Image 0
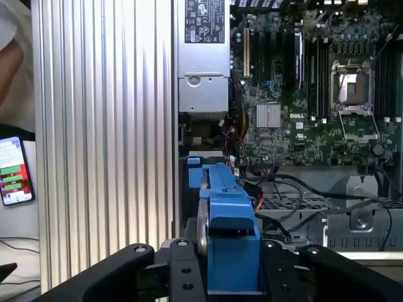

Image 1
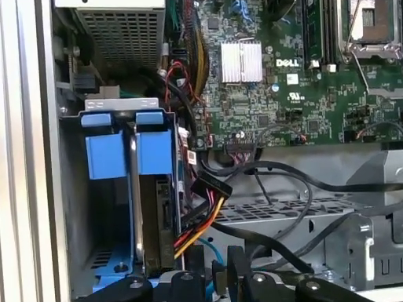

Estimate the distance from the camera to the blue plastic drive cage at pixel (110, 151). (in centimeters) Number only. 18.7
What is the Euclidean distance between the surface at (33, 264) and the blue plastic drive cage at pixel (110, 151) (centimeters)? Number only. 23.2
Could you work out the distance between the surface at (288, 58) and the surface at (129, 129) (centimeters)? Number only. 22.5
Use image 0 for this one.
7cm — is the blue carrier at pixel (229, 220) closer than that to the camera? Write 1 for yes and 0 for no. 0
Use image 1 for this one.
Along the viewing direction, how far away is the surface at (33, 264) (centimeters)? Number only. 33.1
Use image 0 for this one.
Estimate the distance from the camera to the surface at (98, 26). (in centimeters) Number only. 47.5
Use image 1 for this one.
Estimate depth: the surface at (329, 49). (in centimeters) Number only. 34.4
